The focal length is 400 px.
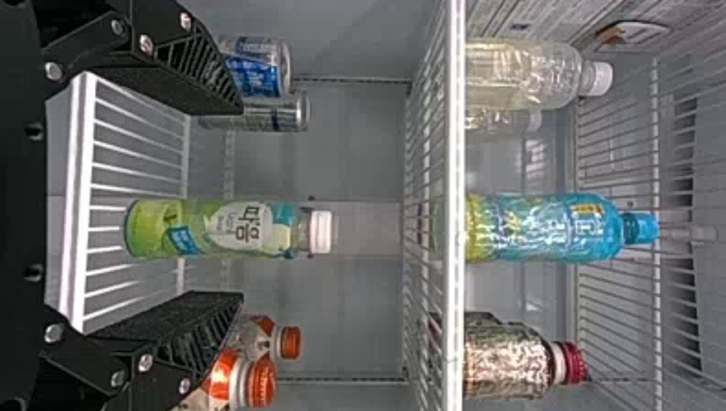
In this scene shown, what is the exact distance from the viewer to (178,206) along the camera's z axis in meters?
0.362

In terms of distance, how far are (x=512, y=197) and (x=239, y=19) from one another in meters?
0.345

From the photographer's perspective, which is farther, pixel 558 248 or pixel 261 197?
pixel 261 197

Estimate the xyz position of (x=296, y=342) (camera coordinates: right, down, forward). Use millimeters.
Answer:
(-81, 167, 492)

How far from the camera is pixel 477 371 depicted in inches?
13.73

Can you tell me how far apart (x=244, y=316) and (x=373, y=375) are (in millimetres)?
259

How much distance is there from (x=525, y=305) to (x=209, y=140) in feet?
1.826

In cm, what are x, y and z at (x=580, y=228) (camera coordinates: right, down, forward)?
(19.2, 2.0, 34.3)

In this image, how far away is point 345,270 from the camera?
64.9 centimetres

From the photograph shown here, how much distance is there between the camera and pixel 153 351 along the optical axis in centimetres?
11.7

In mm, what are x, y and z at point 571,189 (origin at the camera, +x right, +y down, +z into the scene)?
(343, -26, 640)

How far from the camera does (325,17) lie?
1.412 ft

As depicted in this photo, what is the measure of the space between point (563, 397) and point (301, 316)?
0.402 metres

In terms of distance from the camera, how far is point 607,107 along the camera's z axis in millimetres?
575

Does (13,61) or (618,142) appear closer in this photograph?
(13,61)

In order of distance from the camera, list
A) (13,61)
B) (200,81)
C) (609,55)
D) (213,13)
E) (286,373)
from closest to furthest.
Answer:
(13,61)
(200,81)
(213,13)
(609,55)
(286,373)

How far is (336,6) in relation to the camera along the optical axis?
0.406m

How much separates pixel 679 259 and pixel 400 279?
17.80 inches

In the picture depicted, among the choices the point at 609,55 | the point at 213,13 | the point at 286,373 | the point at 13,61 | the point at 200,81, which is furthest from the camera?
the point at 286,373

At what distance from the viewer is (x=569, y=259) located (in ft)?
1.165

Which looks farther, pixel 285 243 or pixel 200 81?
pixel 285 243

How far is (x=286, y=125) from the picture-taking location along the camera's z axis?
0.491 m

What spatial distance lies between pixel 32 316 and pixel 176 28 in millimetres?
103
